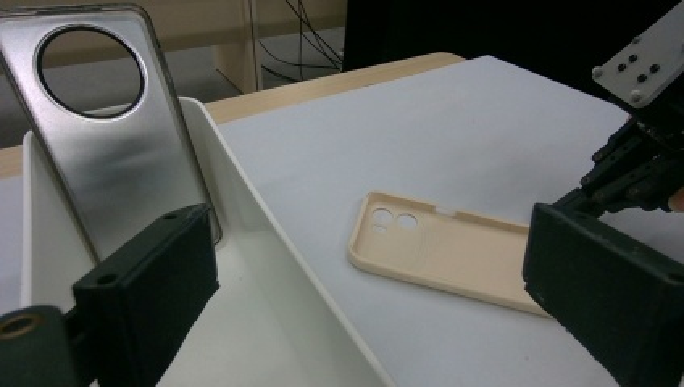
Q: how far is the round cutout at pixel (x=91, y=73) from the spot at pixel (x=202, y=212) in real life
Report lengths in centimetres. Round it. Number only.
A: 256
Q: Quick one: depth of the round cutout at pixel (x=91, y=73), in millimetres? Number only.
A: 2065
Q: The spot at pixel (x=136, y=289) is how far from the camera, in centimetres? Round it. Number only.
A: 6
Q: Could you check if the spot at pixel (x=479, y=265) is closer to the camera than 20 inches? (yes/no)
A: Yes.
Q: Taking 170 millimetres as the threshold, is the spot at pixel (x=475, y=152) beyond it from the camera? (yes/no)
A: Yes.
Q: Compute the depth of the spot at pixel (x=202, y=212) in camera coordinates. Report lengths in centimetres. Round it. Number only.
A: 9
